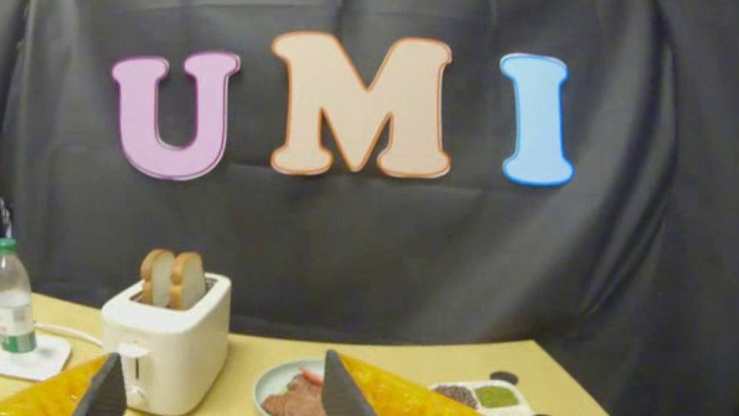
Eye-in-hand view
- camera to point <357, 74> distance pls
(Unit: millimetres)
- approximately 749 mm
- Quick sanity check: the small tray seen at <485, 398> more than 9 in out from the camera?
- yes
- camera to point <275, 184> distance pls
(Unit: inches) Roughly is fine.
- approximately 30 in
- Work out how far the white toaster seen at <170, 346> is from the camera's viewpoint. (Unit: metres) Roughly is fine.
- approximately 0.39 m
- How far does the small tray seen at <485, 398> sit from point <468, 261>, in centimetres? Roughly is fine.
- approximately 33 cm
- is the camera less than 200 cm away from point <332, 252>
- yes
